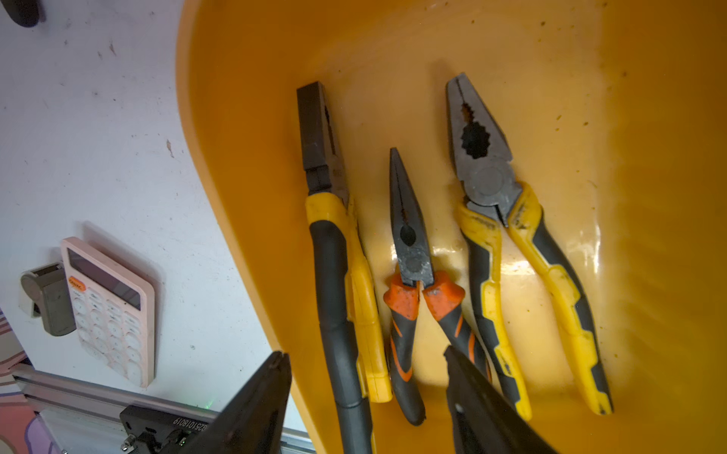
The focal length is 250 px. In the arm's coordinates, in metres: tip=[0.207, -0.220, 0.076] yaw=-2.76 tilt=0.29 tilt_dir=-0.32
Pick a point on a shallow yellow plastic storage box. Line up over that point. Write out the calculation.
Shallow yellow plastic storage box: pixel (599, 79)
Going straight down, the gripper lands at: (384, 290)
Gap right in the image ≈ 0.085 m
Gap up in the image ≈ 0.099 m
Image right, in the arm's axes = (cos(yaw), sin(yaw)) = (cos(-2.76), sin(-2.76)) = (-0.928, -0.372)
Image up, in the arm's axes = (-sin(yaw), cos(yaw)) = (0.372, -0.928)
Move = gap right × image right + gap up × image up = 0.085 × (-0.928, -0.372) + 0.099 × (0.372, -0.928) = (-0.042, -0.123) m
Goal = tip + move = (0.207, -0.220) + (-0.042, -0.123) = (0.165, -0.343) m
Distance to move = √((-0.042)² + (-0.123)²) = 0.130 m
Lined up already (within 0.02 m)? 0.130 ≥ 0.02, so no
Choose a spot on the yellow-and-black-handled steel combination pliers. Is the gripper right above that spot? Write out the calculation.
Yellow-and-black-handled steel combination pliers: pixel (501, 199)
Going straight down, the gripper lands at: (384, 290)
Gap right in the image ≈ 0.053 m
Gap up in the image ≈ 0.053 m
Image right, in the arm's axes = (cos(yaw), sin(yaw)) = (cos(-2.76), sin(-2.76)) = (-0.928, -0.372)
Image up, in the arm's axes = (-sin(yaw), cos(yaw)) = (0.372, -0.928)
Move = gap right × image right + gap up × image up = 0.053 × (-0.928, -0.372) + 0.053 × (0.372, -0.928) = (-0.029, -0.069) m
Goal = tip + move = (0.207, -0.220) + (-0.029, -0.069) = (0.178, -0.289) m
Distance to move = √((-0.029)² + (-0.069)²) = 0.075 m
Lined up (within 0.02 m)? 0.075 ≥ 0.02, so no
